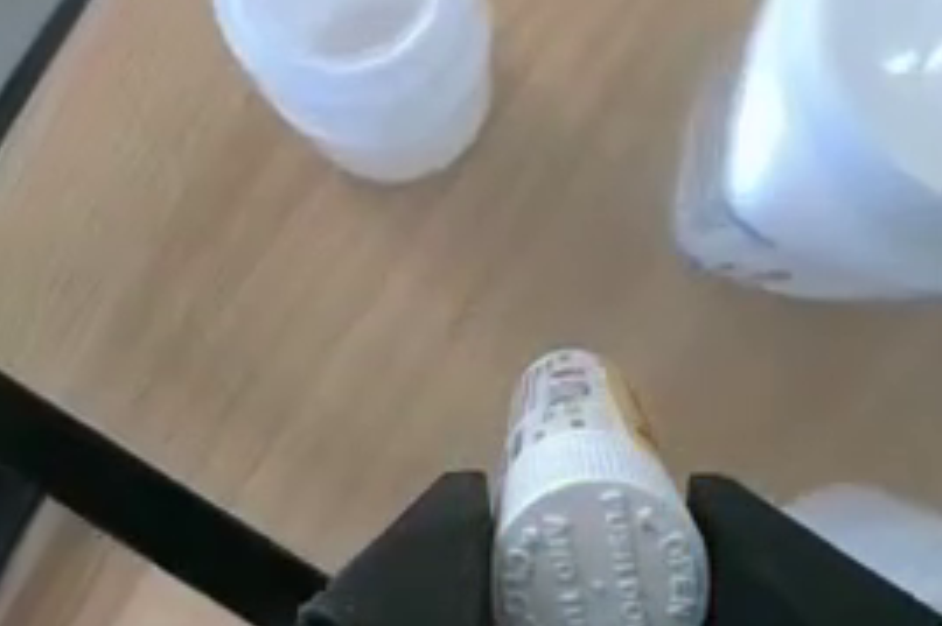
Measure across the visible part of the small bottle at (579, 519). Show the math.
Physical span ≈ 1.6 cm
Opposite edges: (499, 519), (691, 519)
Span in the image = 691 - 499 = 192 px
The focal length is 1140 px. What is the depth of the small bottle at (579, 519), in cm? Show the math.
Depth = focal length · physical span / span in the image = 1140 · 1.6 / 192 = 9.5 cm
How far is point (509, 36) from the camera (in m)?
0.19
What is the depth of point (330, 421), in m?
0.19
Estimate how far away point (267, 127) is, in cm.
19.2
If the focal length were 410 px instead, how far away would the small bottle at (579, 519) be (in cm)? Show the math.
Depth = focal length · physical span / span in the image = 410 · 1.6 / 192 = 3.4 cm
